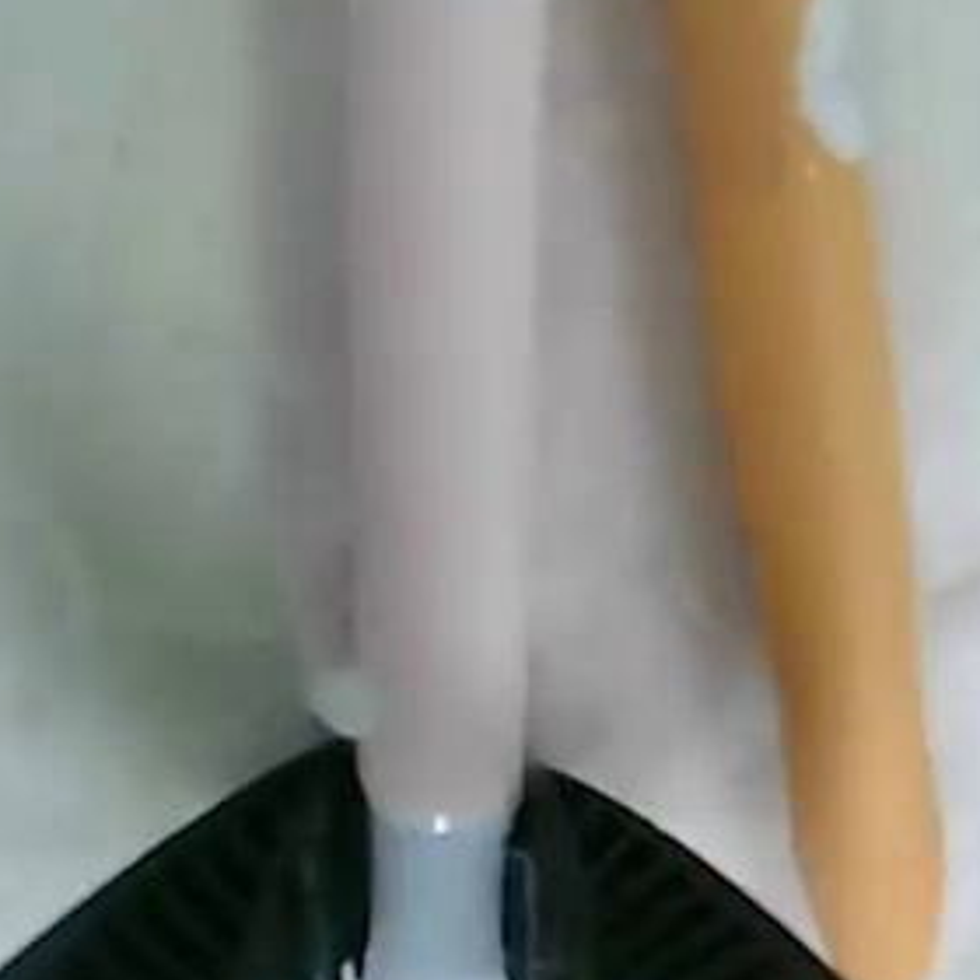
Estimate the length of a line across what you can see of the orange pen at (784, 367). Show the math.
Real span ≈ 1.4 cm
Endpoints: (712, 373), (889, 359)
Span in pixels = √((889 - 712)² + (373 - 359)²) = 178 px
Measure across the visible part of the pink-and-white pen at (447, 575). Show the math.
Real span ≈ 1.4 cm
Endpoints: (355, 573), (523, 578)
Span in pixels = √((523 - 355)² + (578 - 573)²) = 168 px
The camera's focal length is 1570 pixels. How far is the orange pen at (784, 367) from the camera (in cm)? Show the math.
Distance from the camera = focal length × real span / span in pixels = 1570 × 1.4 / 178 = 12.3 cm
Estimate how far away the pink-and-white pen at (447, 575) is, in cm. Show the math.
Distance from the camera = focal length × real span / span in pixels = 1570 × 1.4 / 168 = 13.1 cm
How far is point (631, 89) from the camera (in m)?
0.12
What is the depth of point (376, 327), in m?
0.12
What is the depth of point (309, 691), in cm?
14.4
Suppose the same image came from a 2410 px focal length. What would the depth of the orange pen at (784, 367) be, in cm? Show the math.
Distance from the camera = focal length × real span / span in pixels = 2410 × 1.4 / 178 = 19.0 cm
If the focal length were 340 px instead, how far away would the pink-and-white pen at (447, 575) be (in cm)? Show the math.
Distance from the camera = focal length × real span / span in pixels = 340 × 1.4 / 168 = 2.8 cm
